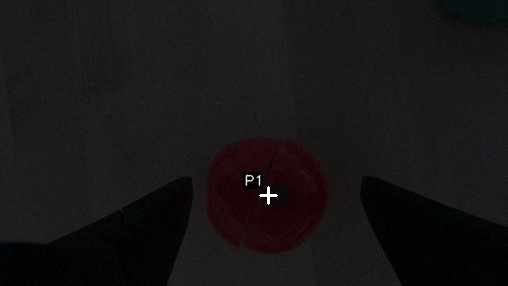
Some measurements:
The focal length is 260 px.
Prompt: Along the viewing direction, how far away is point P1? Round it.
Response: Point P1 has a depth from the camera of 11 cm.

